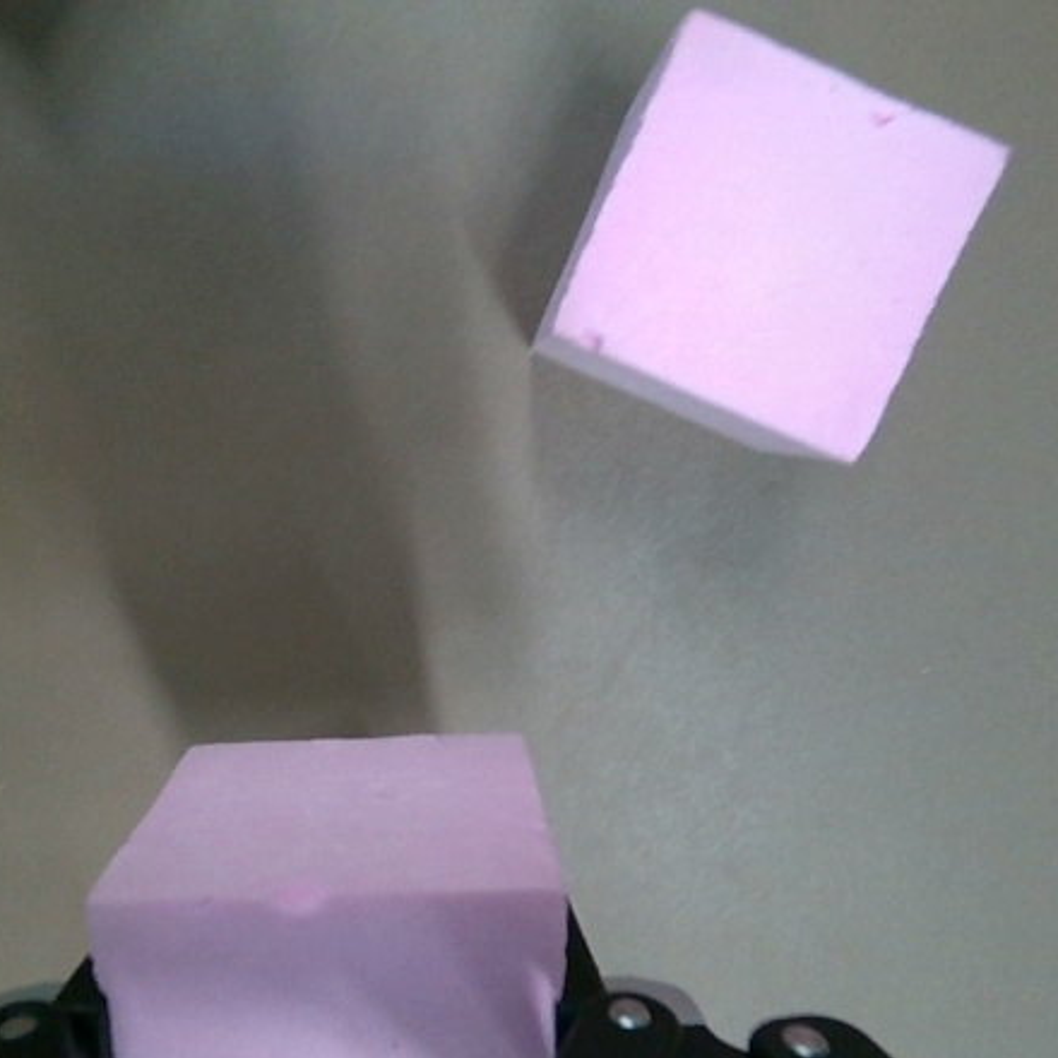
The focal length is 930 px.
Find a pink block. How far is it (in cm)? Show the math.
Location: (782, 215)
Opposite edges: (607, 175), (928, 319)
Span in the image = √((928 - 607)² + (319 - 175)²) = 352 px
True span ≈ 6.3 cm
Depth = focal length · true span / span in the image = 930 · 6.3 / 352 = 16.6 cm
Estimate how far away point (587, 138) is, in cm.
21.7
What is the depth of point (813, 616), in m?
0.237
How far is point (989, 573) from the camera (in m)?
0.233
